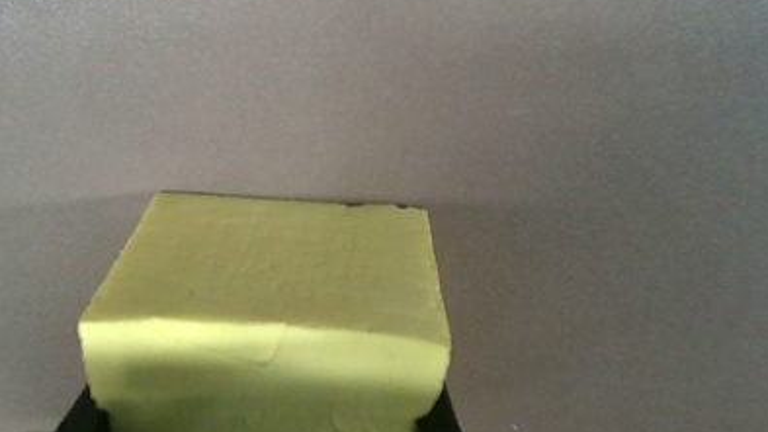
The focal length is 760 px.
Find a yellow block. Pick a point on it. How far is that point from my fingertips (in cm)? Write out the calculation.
Where the fingertips would meet: pixel (269, 421), depth ≈ 16.4 cm
Yellow block: pixel (264, 337), depth ≈ 12.5 cm
Forward = object depth − fingertip depth = 12.5 − 16.4 = -3.9 cm
Right of the fingertips ≈ 0.2 cm
Down from the fingertips ≈ -2.9 cm
Distance = √(forward² + right² + down²) = √((-3.9)² + 0.2² + (-2.9)²) = 4.9 cm
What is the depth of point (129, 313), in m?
0.127
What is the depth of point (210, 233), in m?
0.158
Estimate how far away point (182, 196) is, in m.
0.180
